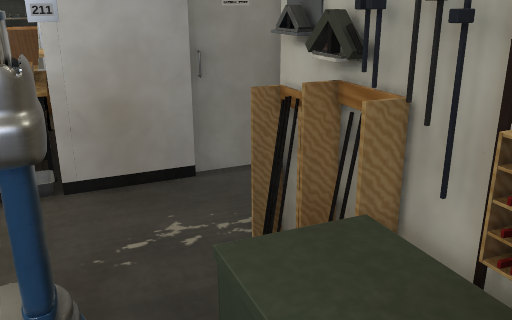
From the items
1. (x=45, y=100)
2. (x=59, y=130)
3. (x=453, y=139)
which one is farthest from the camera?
(x=45, y=100)

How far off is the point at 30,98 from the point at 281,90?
1356mm

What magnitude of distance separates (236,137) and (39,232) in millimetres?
2875

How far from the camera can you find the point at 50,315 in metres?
1.993

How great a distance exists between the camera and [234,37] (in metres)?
4.356

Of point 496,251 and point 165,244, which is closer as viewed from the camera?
point 496,251

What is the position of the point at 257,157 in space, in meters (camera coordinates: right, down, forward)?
(0.009, -0.014, 2.759)

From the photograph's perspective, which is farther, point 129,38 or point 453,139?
point 129,38

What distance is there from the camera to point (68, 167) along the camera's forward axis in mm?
4038

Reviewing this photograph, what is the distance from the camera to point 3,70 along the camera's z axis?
1.647 meters

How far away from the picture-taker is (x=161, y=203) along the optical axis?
391.0 cm

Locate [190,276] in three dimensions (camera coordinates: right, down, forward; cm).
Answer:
(-39.1, 69.6, 287.1)

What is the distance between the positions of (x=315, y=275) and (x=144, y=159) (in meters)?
3.199

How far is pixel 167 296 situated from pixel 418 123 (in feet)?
5.538

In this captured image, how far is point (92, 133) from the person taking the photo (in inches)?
158.84

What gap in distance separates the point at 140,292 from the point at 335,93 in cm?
156.1

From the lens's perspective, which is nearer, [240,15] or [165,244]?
[165,244]

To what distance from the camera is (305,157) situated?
7.159ft

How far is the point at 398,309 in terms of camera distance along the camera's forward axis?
1.164 meters

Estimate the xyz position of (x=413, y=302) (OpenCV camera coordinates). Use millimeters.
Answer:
(391, 353, 1191)

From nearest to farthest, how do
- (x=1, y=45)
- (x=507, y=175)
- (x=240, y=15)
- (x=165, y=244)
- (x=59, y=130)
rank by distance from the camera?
(x=507, y=175) < (x=1, y=45) < (x=165, y=244) < (x=59, y=130) < (x=240, y=15)

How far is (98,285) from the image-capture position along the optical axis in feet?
9.137

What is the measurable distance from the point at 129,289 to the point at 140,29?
7.168 ft
